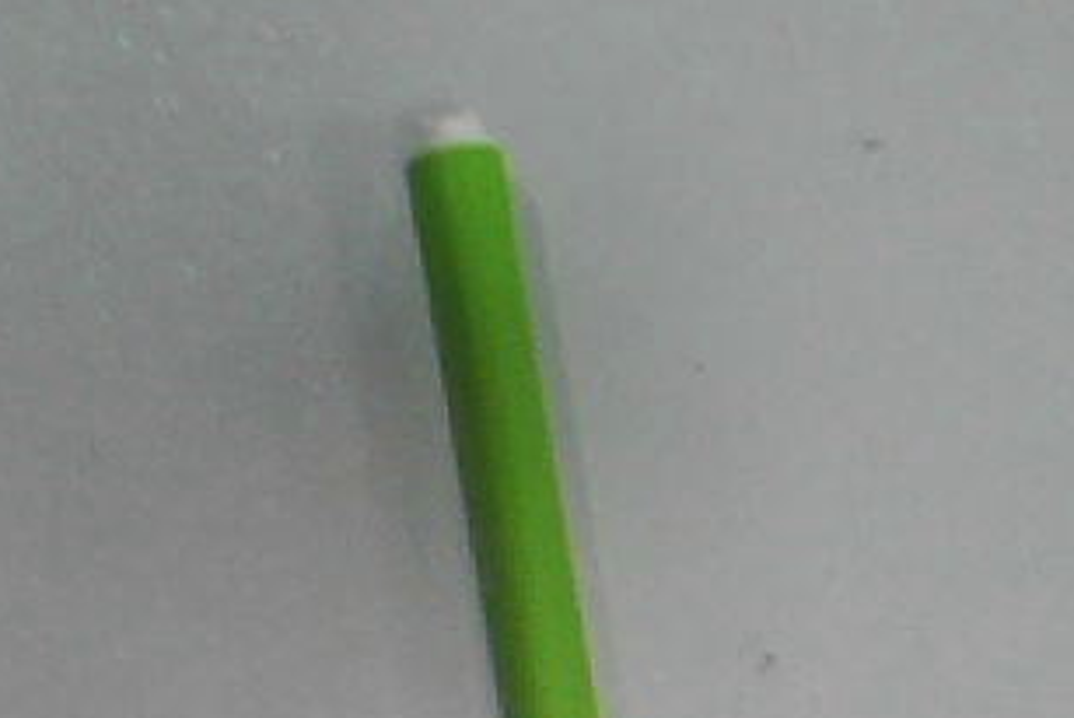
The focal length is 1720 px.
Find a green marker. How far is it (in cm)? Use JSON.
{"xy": [463, 194], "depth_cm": 27.1}
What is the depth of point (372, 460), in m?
0.285
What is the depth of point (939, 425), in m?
0.278
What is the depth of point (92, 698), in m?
0.286
